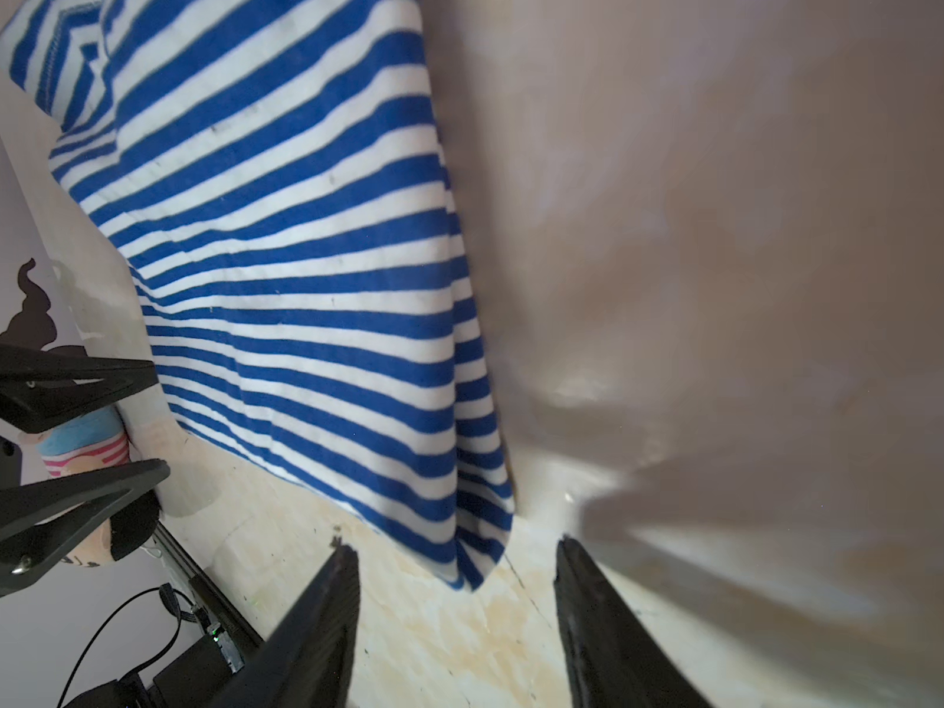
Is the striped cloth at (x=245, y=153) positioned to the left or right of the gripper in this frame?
Left.
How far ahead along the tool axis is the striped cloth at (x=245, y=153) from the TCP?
Around 1.6in.
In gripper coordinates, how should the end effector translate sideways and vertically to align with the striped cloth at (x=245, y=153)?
Left by 2.1in, up by 3.3in.
